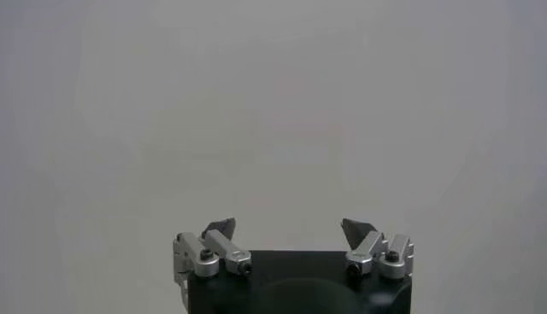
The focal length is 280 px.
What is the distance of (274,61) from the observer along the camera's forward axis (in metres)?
0.407

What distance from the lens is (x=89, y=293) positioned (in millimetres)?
426

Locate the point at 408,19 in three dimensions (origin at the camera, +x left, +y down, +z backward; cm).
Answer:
(-18.3, -19.6, -38.9)

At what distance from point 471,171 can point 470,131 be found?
0.053 metres

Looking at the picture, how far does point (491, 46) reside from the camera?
0.377m

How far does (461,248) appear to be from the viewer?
36.1 centimetres

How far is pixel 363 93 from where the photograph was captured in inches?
15.82

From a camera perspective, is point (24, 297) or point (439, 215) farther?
point (24, 297)

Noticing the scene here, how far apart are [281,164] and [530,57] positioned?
358 mm

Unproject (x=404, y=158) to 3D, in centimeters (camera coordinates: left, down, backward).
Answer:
(-17.6, -0.3, -38.9)

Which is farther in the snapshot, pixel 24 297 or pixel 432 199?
pixel 24 297

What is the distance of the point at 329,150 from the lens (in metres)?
0.407

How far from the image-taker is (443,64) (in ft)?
1.265

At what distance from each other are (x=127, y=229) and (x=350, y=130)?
0.357 meters

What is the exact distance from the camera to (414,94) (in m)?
0.391

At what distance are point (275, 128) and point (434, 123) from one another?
0.715 feet

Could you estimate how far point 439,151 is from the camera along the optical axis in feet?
1.239

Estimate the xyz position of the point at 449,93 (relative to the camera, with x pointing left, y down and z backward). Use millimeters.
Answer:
(-235, -91, -383)

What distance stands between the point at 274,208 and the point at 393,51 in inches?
10.91

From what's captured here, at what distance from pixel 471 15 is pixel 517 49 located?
7.5 centimetres

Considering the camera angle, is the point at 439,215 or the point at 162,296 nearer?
the point at 439,215
